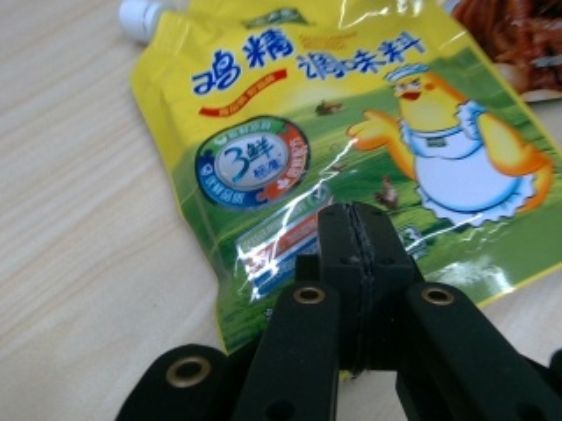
The point at x=60, y=342 lies at roughly 14 centimeters from the camera.
The depth of the point at x=513, y=123 is 14 centimeters.
When the point at x=482, y=113 and the point at x=137, y=83 are compared by camera distance, the farther is the point at x=137, y=83.
The point at x=269, y=123 sits 15 centimeters from the camera.
Relative to the camera, the point at x=74, y=309 sits at a depth of 14 centimeters.
Measured point to point, the point at x=137, y=83 and the point at x=60, y=342 are 11 centimeters apart.
Seen from the camera, the point at x=178, y=120 lies at a depth of 16 centimeters.
